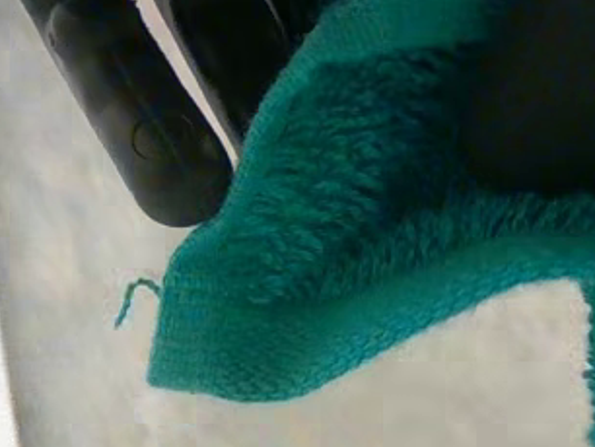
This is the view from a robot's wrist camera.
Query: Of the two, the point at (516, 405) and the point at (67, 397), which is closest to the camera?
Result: the point at (516, 405)
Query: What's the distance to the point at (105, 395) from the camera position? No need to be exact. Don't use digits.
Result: six hundred eight millimetres
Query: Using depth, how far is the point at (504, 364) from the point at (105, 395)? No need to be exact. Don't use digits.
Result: three hundred four millimetres
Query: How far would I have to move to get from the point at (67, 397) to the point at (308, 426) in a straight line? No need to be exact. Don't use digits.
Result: one hundred ninety-three millimetres
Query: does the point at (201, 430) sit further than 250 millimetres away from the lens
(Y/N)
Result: Y
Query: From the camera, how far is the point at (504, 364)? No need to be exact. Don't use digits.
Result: five hundred thirty-three millimetres
